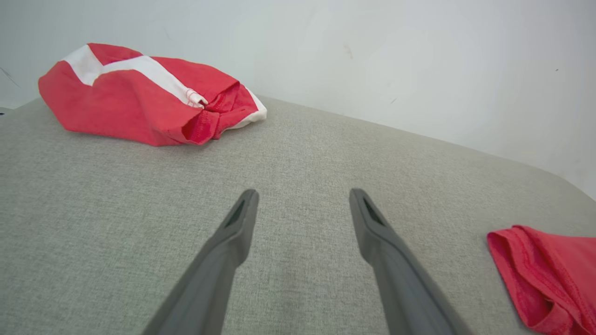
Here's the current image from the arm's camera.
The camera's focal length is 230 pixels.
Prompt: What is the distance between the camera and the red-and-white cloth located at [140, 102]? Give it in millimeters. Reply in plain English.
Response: The red-and-white cloth located at [140, 102] has a depth from the camera of 201 mm.

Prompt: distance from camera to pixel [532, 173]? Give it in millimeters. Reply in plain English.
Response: As far as I can tell, pixel [532, 173] is 399 mm from the camera.

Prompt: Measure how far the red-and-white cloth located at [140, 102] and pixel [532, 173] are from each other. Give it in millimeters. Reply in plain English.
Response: The direct distance between the red-and-white cloth located at [140, 102] and pixel [532, 173] works out to 607 mm.

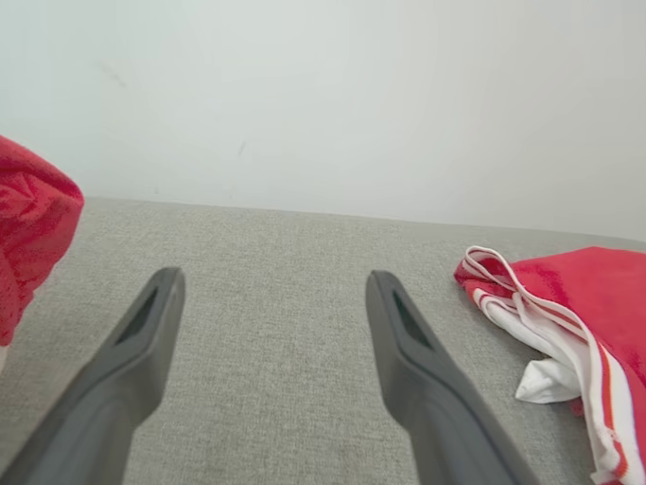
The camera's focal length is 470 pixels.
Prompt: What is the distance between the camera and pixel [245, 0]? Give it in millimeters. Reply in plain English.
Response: Pixel [245, 0] has a depth from the camera of 497 mm.

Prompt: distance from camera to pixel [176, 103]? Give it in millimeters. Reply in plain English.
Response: As far as I can tell, pixel [176, 103] is 552 mm from the camera.

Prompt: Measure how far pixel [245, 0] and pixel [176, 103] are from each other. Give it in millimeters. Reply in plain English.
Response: The direct distance between pixel [245, 0] and pixel [176, 103] works out to 147 mm.

